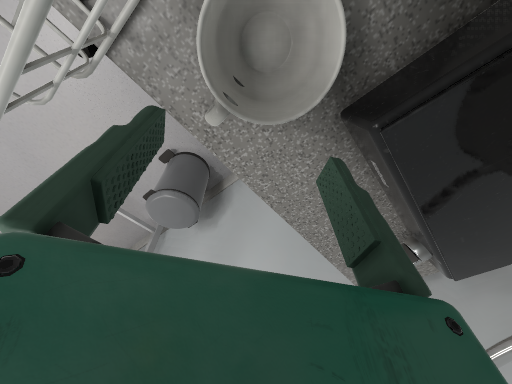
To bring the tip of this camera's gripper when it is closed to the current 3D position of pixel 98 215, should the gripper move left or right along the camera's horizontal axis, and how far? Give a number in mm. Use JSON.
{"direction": "left", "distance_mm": 54}

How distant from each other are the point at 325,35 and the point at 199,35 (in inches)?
3.24

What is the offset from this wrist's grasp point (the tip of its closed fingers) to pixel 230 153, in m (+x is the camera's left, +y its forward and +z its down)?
(0.024, 0.101, -0.015)

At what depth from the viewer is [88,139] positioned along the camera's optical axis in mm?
1207

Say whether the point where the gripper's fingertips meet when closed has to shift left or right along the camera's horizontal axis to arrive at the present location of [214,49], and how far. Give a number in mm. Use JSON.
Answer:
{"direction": "left", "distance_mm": 25}

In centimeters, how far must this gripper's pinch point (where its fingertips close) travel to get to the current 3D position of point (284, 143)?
10.4

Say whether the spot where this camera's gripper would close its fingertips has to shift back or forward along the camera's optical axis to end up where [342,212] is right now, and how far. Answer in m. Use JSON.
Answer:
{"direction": "back", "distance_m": 0.024}

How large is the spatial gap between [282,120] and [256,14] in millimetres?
82

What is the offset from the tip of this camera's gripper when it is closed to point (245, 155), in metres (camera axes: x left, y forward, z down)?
(0.007, 0.103, -0.013)

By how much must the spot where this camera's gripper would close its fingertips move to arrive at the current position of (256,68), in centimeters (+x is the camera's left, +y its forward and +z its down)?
(-0.5, 4.3, -7.6)

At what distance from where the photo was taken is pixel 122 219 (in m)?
1.599

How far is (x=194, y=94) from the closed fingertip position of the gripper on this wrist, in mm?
103

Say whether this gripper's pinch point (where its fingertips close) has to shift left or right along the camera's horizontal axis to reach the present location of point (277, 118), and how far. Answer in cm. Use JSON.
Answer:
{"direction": "right", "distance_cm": 2.0}

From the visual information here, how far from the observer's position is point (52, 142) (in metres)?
1.215

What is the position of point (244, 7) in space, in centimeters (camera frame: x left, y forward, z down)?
(0.8, 15.5, -12.8)

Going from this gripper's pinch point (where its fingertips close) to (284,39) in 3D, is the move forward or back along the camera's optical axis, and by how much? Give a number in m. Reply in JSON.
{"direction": "forward", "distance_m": 0.031}

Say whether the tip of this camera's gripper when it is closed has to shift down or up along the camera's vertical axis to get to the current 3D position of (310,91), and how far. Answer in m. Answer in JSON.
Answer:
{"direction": "up", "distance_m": 0.045}

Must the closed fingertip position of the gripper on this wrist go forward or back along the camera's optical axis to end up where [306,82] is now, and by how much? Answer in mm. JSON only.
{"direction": "forward", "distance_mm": 27}

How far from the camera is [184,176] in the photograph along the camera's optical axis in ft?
3.582
